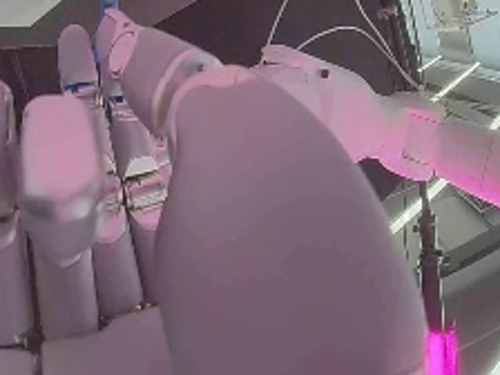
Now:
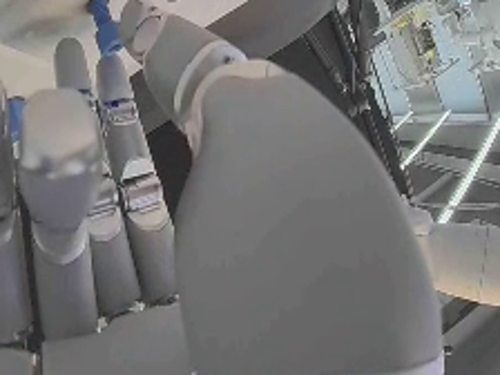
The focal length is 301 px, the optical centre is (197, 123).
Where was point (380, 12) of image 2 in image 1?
out of view
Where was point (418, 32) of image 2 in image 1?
out of view
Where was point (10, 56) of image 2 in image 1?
out of view
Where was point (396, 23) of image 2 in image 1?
out of view
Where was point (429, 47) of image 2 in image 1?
out of view
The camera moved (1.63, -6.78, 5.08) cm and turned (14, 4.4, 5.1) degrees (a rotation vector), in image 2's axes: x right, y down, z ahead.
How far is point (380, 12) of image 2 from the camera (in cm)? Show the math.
Same point in image 1: out of view, so can't triangulate
Estimated depth ≈ 280.4 cm
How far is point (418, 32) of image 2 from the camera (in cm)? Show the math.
Same point in image 1: out of view, so can't triangulate
Estimated depth ≈ 274.7 cm
